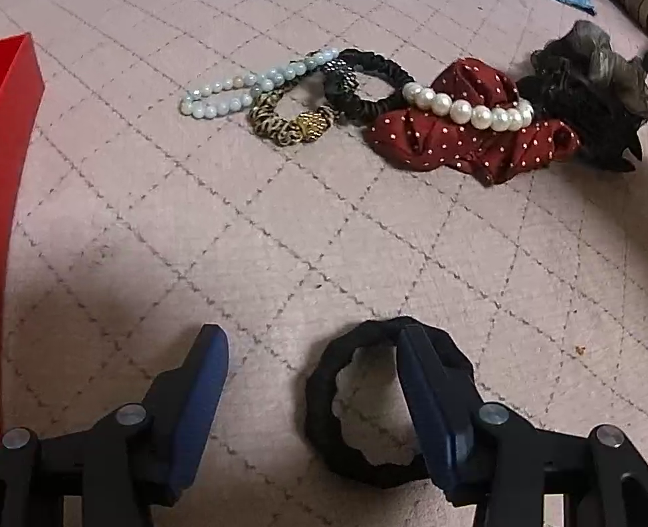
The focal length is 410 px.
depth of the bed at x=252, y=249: 14 cm
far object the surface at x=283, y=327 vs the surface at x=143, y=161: the surface at x=143, y=161
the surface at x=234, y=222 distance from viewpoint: 15 cm
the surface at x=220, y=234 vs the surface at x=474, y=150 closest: the surface at x=220, y=234
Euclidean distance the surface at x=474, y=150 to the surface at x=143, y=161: 14 cm
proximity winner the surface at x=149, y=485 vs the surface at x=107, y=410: the surface at x=149, y=485
